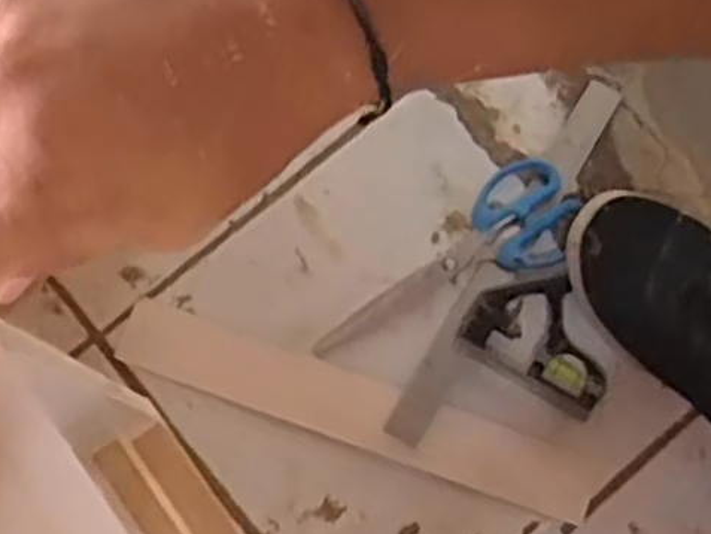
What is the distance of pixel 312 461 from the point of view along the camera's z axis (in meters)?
0.656

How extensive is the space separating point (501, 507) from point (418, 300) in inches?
5.84

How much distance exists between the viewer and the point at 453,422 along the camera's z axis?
66.6 cm

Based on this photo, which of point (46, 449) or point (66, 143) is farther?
point (46, 449)

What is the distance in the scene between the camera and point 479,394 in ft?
2.205

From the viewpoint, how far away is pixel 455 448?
0.662m

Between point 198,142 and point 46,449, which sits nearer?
point 198,142

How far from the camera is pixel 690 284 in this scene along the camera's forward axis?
0.636m

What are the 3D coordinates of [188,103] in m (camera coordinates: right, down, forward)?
(-0.041, -0.040, 0.240)

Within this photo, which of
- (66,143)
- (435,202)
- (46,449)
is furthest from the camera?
(435,202)

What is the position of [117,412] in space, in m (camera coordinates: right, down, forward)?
(-0.149, 0.090, 0.615)

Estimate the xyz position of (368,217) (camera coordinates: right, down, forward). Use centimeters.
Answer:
(0.9, -3.5, 69.6)

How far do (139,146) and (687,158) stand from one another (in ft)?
1.835

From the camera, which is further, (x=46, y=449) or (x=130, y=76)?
(x=46, y=449)

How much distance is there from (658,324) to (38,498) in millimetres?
458

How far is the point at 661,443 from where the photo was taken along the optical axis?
670 mm

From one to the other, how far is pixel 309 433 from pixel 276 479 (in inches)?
1.46

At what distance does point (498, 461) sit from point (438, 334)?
0.306ft

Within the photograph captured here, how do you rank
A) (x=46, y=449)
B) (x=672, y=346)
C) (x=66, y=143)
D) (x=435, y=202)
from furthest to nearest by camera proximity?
(x=435, y=202) > (x=672, y=346) > (x=46, y=449) > (x=66, y=143)

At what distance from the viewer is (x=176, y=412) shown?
66.1 centimetres

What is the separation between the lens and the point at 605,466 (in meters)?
0.668

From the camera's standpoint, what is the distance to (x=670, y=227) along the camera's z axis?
658mm

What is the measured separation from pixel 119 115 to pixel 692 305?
485 mm
